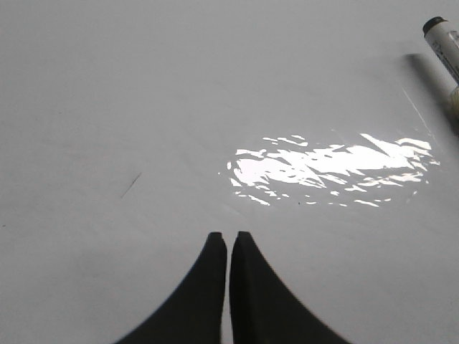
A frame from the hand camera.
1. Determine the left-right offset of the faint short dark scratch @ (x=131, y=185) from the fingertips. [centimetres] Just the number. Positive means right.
-5.4
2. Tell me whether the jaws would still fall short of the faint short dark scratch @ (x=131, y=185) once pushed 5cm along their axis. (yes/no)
yes
